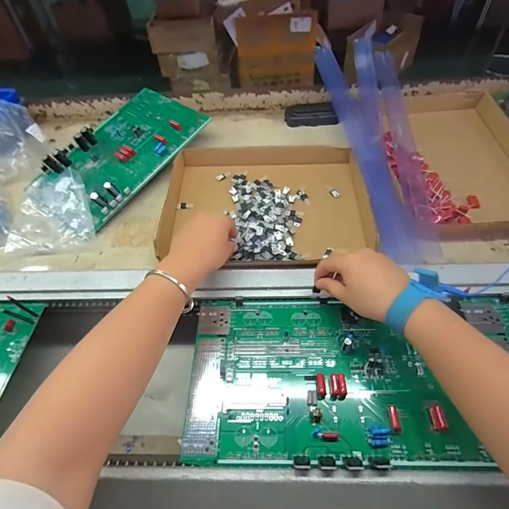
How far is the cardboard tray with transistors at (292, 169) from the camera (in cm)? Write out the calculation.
Opposite edges: (155, 234), (377, 234)
Actual span ≈ 36.1 cm
Apparent span = 377 − 155 = 222 px
Focal length ≈ 330 px
Distance from the camera = focal length × actual span ÷ apparent span = 330 × 36.1 ÷ 222 = 53.7 cm
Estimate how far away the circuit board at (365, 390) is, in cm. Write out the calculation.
Opposite edges: (179, 457), (490, 457)
Actual span ≈ 34.7 cm
Apparent span = 490 − 179 = 311 px
Distance from the camera = focal length × actual span ÷ apparent span = 330 × 34.7 ÷ 311 = 36.8 cm
